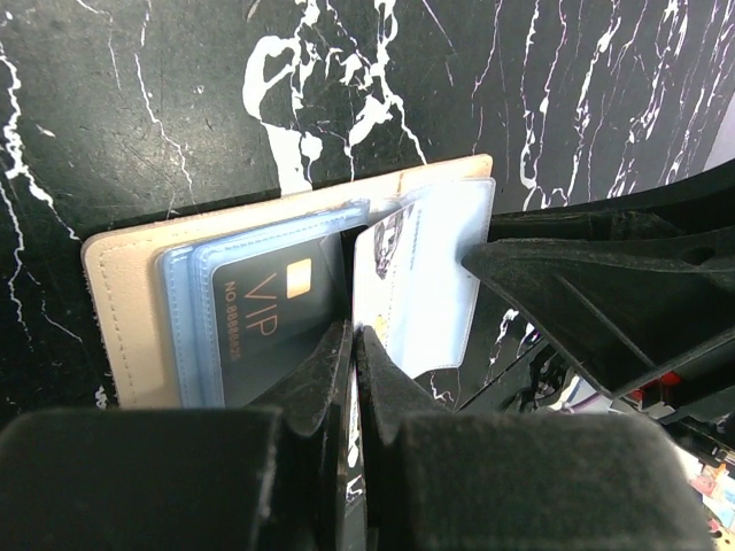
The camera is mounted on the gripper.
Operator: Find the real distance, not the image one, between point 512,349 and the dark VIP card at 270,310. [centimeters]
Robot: 22.1
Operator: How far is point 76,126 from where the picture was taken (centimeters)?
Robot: 9.0
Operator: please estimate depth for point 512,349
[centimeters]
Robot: 30.6
